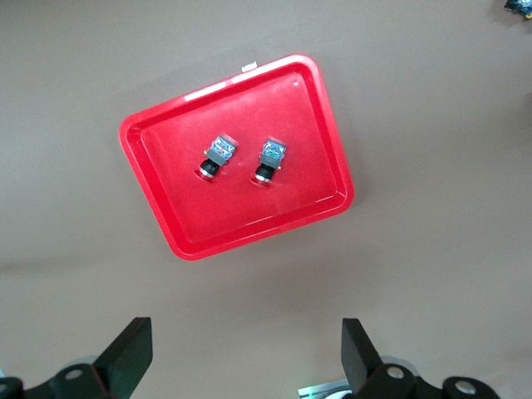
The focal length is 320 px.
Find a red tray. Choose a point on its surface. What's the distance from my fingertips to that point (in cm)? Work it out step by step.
Where the fingertips would meet: pixel (248, 324), depth ≈ 16.4 cm
Red tray: pixel (278, 100), depth ≈ 52.0 cm
Ahead = object depth − fingertip depth = 52.0 − 16.4 = 35.6 cm
Right of the fingertips ≈ 2.6 cm
Down from the fingertips ≈ -22.8 cm
Straight-line distance = √(ahead² + right² + down²) = √(35.6² + 2.6² + (-22.8)²) = 42.4 cm
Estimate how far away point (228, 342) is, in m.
0.68
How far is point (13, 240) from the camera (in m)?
0.60
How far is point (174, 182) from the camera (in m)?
0.56
